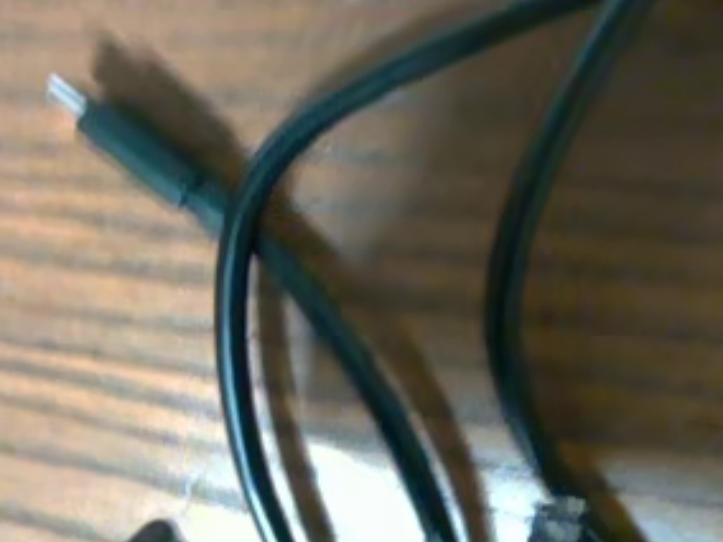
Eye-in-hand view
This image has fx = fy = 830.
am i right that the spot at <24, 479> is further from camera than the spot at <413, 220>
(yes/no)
yes

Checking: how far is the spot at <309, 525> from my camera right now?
around 12.0 cm

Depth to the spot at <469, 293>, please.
around 10.9 cm

